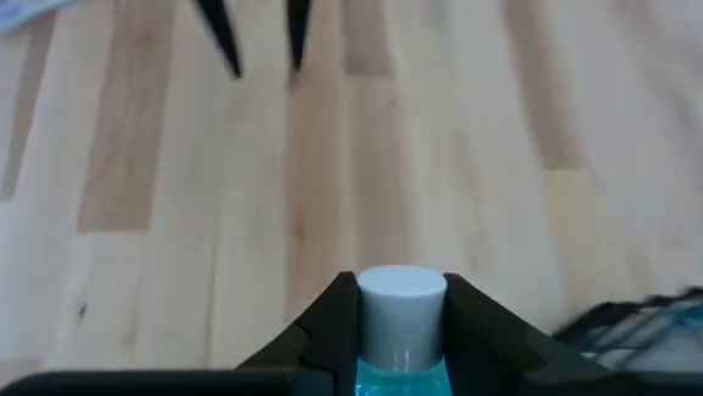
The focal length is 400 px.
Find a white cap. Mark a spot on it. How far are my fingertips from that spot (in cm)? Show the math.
Where the fingertips would meet: pixel (399, 289), depth: about 10.9 cm
White cap: pixel (403, 288), depth: about 9.2 cm
Ahead = object depth - fingertip depth = 9.2 - 10.9 = -1.7 cm
Right of the fingertips: about -0.1 cm
Down from the fingertips: about -0.3 cm
Total distance = sqrt(ahead^2 + right^2 + down^2) = sqrt((-1.7)^2 + (-0.1)^2 + (-0.3)^2) = 1.7 cm
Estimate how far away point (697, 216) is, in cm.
26.8
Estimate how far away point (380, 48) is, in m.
0.31
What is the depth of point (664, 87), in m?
0.30
